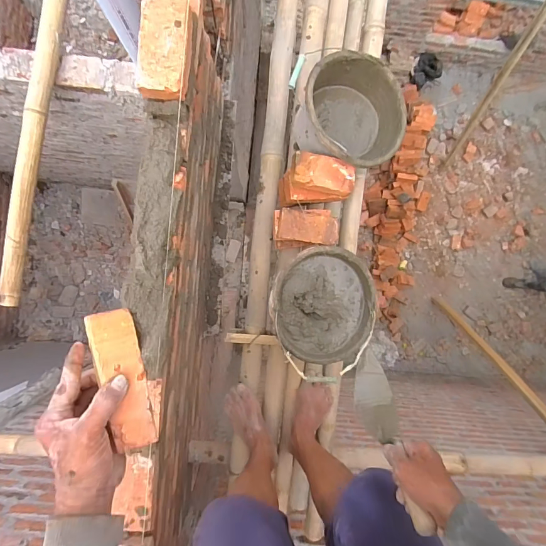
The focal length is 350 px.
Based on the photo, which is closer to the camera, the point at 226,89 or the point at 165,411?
the point at 165,411

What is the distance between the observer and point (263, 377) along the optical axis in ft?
3.754

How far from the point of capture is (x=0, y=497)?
4.623 ft

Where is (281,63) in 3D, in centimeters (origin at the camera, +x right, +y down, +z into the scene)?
(2.5, -61.8, 103.4)

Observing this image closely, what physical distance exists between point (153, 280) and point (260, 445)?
0.628m

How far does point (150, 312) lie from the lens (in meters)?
0.647

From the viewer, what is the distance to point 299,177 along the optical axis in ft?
2.881

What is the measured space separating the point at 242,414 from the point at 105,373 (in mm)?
760

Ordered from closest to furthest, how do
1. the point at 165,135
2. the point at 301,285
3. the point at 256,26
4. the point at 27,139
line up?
the point at 165,135 → the point at 301,285 → the point at 27,139 → the point at 256,26

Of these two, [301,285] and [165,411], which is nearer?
[165,411]

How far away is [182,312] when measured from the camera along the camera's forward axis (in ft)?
2.706

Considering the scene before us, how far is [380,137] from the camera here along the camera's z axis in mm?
980

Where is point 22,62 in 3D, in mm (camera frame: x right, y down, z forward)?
(-837, -703, 1173)

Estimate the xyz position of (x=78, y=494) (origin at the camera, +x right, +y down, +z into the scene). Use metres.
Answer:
(-0.191, 0.218, 0.346)

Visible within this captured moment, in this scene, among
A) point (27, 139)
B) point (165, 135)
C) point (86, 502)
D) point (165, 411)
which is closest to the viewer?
point (86, 502)

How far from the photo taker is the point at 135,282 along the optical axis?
63.7 centimetres

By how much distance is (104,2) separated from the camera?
747 millimetres

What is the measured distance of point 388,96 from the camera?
3.023 feet

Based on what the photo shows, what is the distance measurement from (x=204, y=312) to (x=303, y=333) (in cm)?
40.2

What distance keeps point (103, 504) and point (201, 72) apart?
77.6 cm

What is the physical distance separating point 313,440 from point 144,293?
2.146 feet

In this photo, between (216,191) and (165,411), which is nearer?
(165,411)

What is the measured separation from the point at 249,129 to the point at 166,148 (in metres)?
2.219
